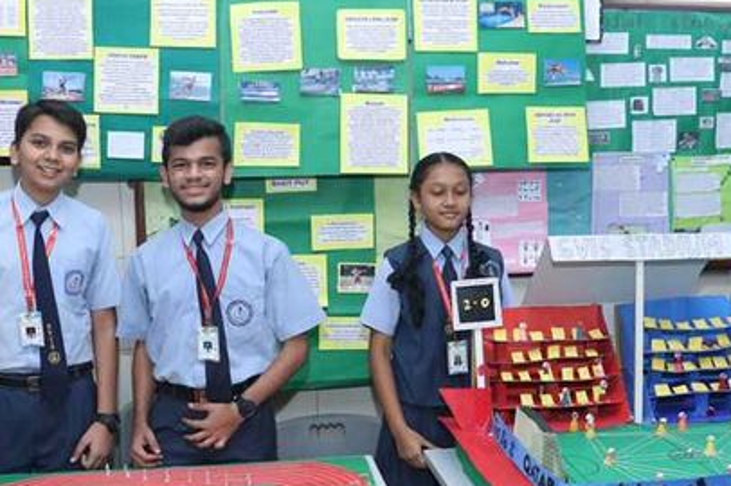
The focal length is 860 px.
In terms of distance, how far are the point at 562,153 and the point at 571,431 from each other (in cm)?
123

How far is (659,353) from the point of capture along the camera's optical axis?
85.7 inches

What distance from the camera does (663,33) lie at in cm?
319

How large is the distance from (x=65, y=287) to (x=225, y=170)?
20.4 inches

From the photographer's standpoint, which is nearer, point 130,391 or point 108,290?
point 108,290

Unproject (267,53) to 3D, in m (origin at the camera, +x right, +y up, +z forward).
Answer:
(-0.32, 0.61, 2.85)

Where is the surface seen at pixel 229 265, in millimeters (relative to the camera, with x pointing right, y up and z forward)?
(-368, -63, 2355)

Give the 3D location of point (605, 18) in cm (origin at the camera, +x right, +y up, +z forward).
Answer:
(87, 81, 314)

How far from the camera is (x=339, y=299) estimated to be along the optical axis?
3.02 meters

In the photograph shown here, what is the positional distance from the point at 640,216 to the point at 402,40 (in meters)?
1.12

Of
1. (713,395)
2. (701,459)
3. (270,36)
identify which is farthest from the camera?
(270,36)

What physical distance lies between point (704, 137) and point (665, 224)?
1.19ft

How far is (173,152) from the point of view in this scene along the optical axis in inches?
90.6

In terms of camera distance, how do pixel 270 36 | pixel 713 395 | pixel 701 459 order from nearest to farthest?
pixel 701 459 → pixel 713 395 → pixel 270 36

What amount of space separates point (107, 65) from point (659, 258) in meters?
1.80

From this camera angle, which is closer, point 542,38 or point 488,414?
point 488,414

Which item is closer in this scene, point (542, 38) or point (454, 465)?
point (454, 465)

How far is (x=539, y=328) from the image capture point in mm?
2176

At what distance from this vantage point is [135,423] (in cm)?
233

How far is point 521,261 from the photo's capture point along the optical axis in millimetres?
3146

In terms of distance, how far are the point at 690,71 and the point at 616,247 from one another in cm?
147

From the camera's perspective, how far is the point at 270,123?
2871 mm

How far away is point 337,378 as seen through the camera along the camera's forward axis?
3.02 m
